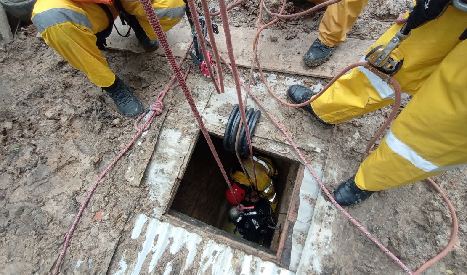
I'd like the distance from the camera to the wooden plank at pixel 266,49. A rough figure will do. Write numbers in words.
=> one hundred forty-three centimetres
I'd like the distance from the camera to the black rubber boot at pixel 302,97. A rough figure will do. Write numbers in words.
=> one hundred twenty-three centimetres
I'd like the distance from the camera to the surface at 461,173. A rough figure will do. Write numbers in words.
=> one hundred five centimetres
